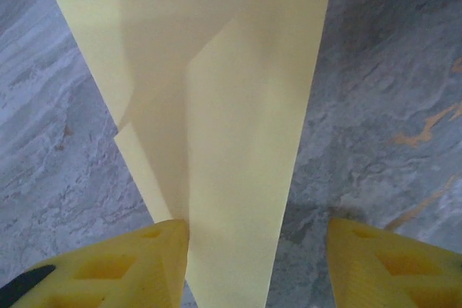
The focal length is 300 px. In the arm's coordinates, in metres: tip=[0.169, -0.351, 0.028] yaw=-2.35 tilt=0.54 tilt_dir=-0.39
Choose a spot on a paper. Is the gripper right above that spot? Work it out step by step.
Paper: at (196, 31)
Going straight down, the gripper lands at: (261, 228)
Offset right in the picture ≈ -0.022 m
Offset up in the picture ≈ 0.067 m
Picture right, in the arm's axes = (cos(yaw), sin(yaw)) = (cos(-2.35), sin(-2.35)) = (-0.703, -0.711)
Picture up, in the arm's axes = (-sin(yaw), cos(yaw)) = (0.711, -0.703)
Move = offset right × picture right + offset up × picture up = -0.022 × (-0.703, -0.711) + 0.067 × (0.711, -0.703) = (0.063, -0.031) m
Goal = tip + move = (0.169, -0.351) + (0.063, -0.031) = (0.232, -0.382) m
Length of the move = √(0.063² + (-0.031)²) = 0.070 m
Lined up (within 0.02 m)? 0.070 ≥ 0.02, so no
